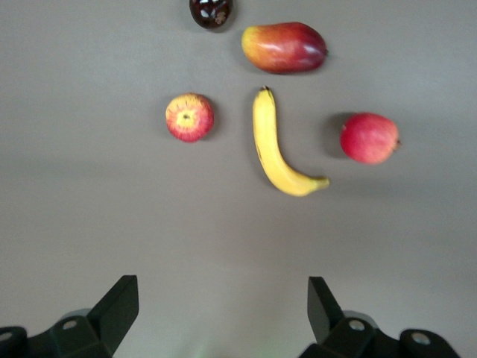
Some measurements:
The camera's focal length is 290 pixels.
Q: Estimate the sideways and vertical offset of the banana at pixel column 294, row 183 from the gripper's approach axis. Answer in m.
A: right 0.096 metres, up 0.034 metres
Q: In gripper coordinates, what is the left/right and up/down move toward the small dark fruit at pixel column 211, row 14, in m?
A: left 0.031 metres, up 0.271 metres
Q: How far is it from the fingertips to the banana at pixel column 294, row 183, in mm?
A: about 327 millimetres
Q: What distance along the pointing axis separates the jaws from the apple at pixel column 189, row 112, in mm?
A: about 266 millimetres
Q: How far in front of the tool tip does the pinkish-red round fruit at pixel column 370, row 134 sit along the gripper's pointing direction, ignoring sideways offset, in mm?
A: about 249 millimetres
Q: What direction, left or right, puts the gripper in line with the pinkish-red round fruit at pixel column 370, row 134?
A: right
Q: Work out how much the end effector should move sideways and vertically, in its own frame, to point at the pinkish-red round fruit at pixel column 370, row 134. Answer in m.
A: right 0.191 metres, up 0.107 metres
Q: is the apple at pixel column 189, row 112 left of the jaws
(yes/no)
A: yes
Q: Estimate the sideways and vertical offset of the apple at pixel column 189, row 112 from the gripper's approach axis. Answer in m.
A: left 0.064 metres, up 0.140 metres
